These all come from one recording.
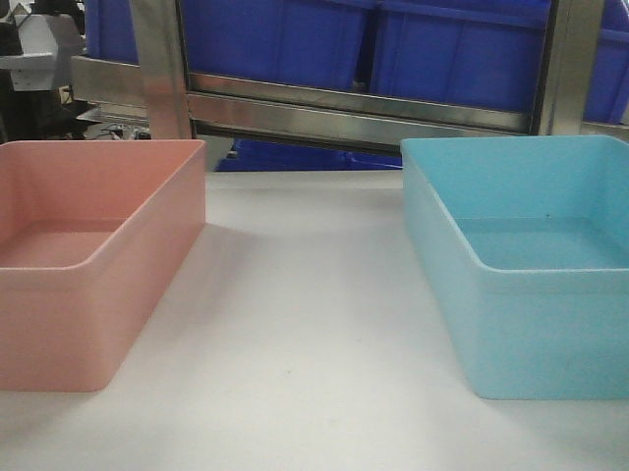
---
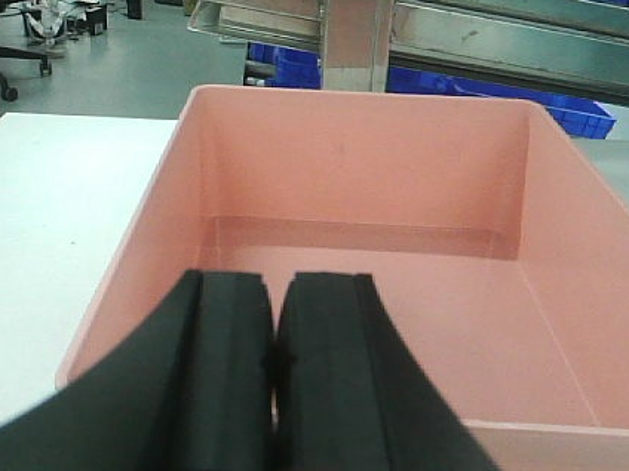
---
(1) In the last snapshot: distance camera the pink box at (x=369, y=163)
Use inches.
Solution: Maybe 20.2 inches.
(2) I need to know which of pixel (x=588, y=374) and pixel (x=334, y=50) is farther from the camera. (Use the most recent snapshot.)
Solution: Pixel (x=334, y=50) is deeper.
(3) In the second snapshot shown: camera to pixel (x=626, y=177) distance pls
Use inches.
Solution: Approximately 26.5 inches.
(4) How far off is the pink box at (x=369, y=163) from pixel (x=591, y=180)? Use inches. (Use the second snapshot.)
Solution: Estimated: 6.0 inches.
